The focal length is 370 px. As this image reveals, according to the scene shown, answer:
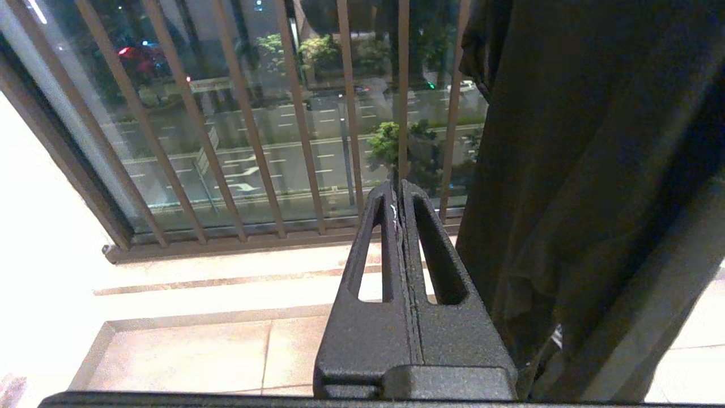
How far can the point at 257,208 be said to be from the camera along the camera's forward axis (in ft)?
3.606

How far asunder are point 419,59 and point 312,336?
35.67 inches

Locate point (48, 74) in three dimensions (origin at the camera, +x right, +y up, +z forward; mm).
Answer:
(-721, 294, 831)

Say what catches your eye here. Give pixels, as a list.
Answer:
- dark brown window bars (301, 117)

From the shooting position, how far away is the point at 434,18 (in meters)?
0.781

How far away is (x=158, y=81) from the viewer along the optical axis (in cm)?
82.8

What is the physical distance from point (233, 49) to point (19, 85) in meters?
0.501

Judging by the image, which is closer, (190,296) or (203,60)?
(203,60)

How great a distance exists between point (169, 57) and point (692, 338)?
1.645 metres

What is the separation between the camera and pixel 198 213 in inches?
43.09

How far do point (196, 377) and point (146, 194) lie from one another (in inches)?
23.16

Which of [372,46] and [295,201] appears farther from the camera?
[295,201]

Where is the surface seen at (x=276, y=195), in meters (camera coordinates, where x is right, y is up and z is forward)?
(-0.262, 0.029, 1.070)

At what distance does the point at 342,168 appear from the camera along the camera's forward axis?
1.029 m

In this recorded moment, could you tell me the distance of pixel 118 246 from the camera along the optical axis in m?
1.141

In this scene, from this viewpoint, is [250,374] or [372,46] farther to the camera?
[250,374]

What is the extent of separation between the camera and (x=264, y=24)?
0.767 metres

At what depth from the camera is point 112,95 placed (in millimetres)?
847
